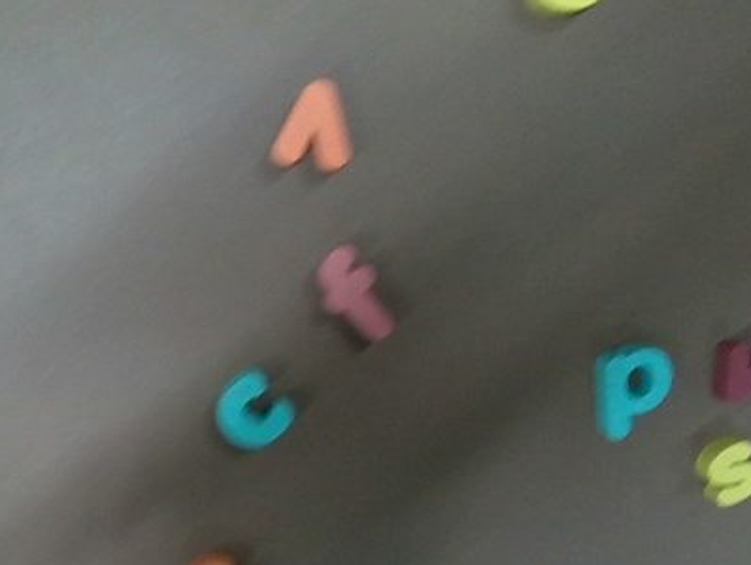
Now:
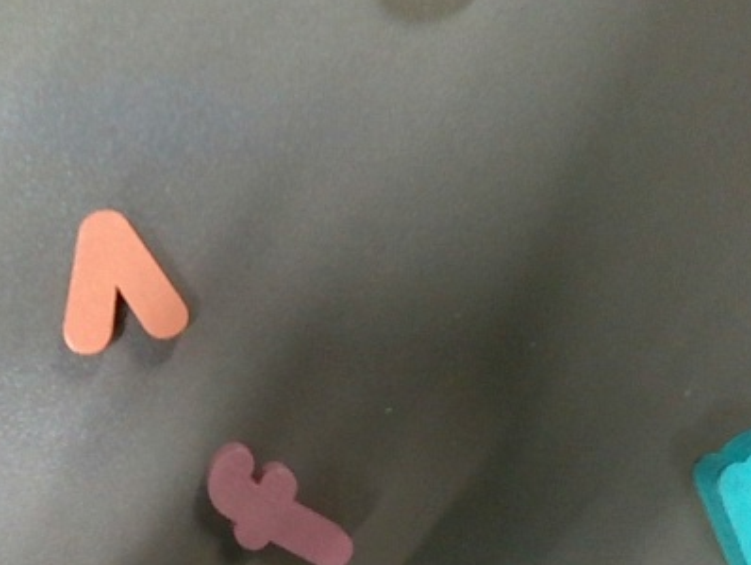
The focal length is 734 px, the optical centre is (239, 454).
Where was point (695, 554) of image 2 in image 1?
[581, 409]
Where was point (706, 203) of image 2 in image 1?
[658, 196]
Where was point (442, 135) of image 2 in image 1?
[523, 102]
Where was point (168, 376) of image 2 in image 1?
[321, 193]
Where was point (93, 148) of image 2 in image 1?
[326, 41]
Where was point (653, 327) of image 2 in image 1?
[603, 261]
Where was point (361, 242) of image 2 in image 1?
[455, 151]
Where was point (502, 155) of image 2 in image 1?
[553, 126]
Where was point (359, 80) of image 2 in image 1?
[488, 52]
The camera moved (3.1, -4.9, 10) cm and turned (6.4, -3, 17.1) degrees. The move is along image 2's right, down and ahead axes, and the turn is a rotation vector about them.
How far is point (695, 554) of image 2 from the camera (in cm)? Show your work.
Match in image 1: (581, 409)
Lens distortion: small
With the camera's turn undone = (581, 409) rotated by (-6.4, 3, -17.1) degrees = (608, 384)
Disparity in y = 384 - 554 = -170 px
Pixels from centre = 384 - 454 = -70 px
Depth = (focal length * move down - pixels from centre * move ahead) / disparity = (734 * (-4.9) - (-70) * 10) / (-170) = (-3596.6 - (-700)) / (-170) = -2896.6 / (-170) = 17.0 cm
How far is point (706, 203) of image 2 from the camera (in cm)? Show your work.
Match in image 1: (658, 196)
Lens distortion: small
With the camera's turn undone = (658, 196) rotated by (-6.4, 3, -17.1) degrees = (609, 164)
Disparity in x = 609 - 706 = -97 px
Pixels from centre = 609 - 239 = 370 px
Depth = (focal length * move right - pixels from centre * move ahead) / disparity = (734 * 3.1 - 370 * 10) / (-97) = (2275.4 - 3700) / (-97) = -1424.6 / (-97) = 14.7 cm
